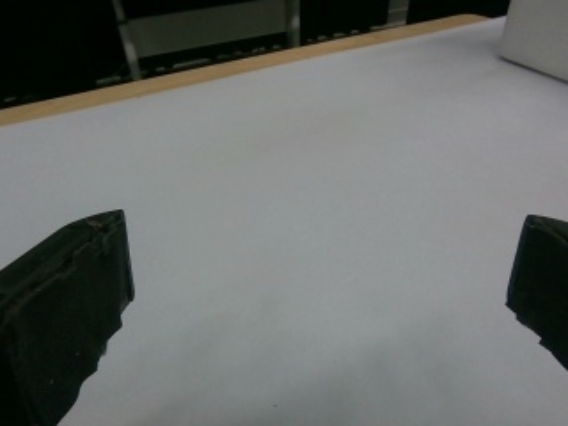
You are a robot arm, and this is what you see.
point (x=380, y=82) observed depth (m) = 0.40
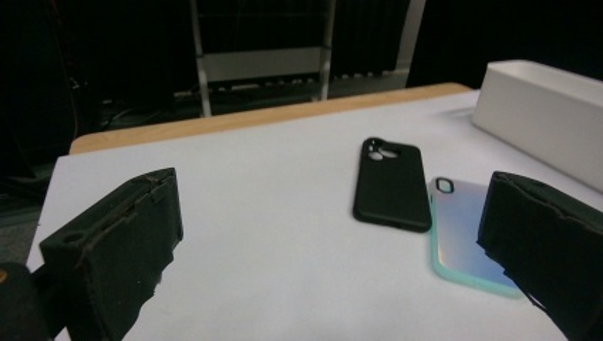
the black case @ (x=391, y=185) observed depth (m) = 0.34
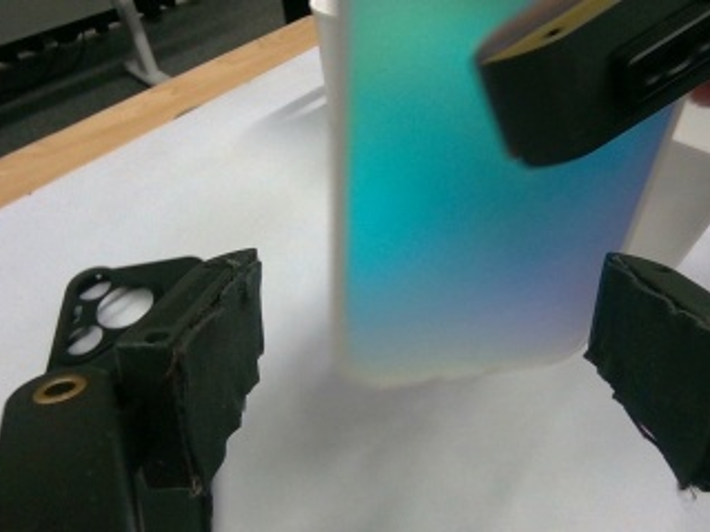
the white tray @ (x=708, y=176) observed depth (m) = 0.21
